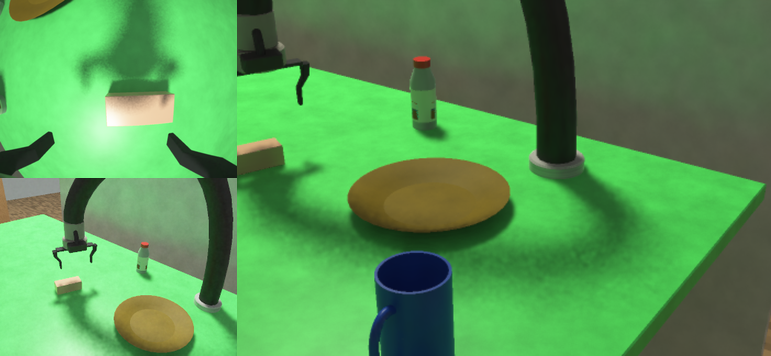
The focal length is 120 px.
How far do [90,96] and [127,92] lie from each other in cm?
5.5

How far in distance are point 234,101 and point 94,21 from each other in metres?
0.335

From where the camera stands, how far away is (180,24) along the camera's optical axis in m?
0.158

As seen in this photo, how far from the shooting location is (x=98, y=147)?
0.179m

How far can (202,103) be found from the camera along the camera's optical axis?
17.0 cm

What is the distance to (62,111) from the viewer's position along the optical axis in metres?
0.175

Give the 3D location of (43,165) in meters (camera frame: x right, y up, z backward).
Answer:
(-0.178, -0.182, -0.189)

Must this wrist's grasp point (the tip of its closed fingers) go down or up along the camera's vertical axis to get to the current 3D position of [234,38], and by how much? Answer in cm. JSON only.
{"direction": "up", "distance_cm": 16.7}

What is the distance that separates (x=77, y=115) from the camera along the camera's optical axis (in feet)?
0.572

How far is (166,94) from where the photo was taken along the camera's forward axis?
0.135 m

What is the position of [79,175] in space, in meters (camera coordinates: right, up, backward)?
(-0.082, -0.183, -0.188)

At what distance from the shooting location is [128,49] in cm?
16.4

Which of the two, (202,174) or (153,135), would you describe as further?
(153,135)

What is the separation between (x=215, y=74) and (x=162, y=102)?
140 millimetres

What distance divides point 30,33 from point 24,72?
0.254 feet

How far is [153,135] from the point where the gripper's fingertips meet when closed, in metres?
0.115

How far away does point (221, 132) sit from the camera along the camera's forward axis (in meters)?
0.175

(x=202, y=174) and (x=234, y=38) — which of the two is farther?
(x=234, y=38)

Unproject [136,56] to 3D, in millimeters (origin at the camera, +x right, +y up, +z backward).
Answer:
(27, 49, -165)

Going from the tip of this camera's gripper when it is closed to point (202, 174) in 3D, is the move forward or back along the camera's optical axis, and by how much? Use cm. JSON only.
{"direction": "back", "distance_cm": 4.5}

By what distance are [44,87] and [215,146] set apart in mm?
384

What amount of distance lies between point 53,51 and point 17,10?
0.161 meters

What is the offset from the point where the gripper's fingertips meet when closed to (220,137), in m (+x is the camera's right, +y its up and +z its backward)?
(0.245, -0.067, -0.088)

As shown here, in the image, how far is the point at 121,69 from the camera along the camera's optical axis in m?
0.167
